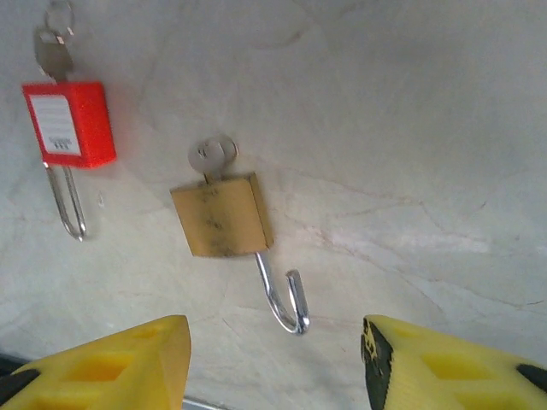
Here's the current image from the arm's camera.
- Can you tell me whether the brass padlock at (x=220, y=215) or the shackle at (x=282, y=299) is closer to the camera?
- The brass padlock
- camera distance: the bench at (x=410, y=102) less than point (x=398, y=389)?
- No
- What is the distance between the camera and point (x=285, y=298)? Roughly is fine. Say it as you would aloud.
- Eight inches
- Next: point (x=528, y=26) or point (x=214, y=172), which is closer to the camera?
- Point (x=528, y=26)
